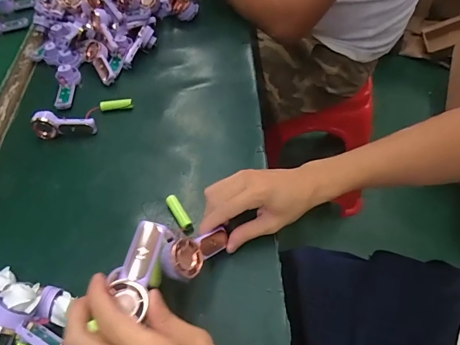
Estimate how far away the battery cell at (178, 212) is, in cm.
45.0
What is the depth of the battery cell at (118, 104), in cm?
57.7
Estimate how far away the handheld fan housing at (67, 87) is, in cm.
60.4
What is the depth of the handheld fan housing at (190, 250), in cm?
37.9
